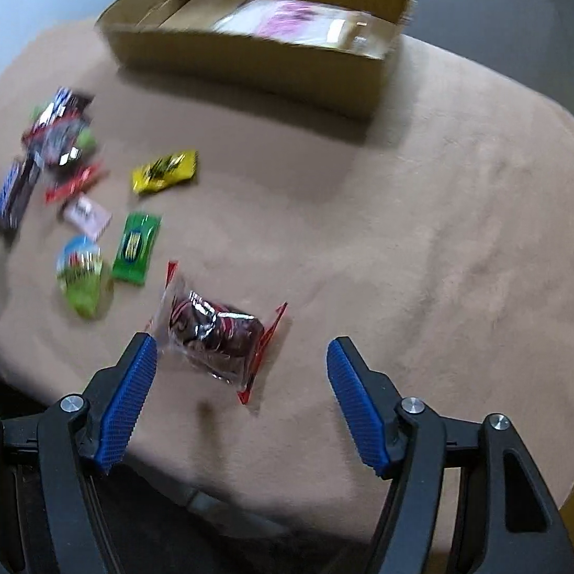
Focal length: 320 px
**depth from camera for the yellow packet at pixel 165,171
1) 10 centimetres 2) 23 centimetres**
2

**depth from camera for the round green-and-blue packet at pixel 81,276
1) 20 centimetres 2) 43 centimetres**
1

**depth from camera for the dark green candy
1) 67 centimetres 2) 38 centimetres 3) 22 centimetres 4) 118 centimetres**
3

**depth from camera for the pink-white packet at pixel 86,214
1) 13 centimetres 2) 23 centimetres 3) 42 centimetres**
2

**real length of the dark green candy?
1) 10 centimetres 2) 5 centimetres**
2

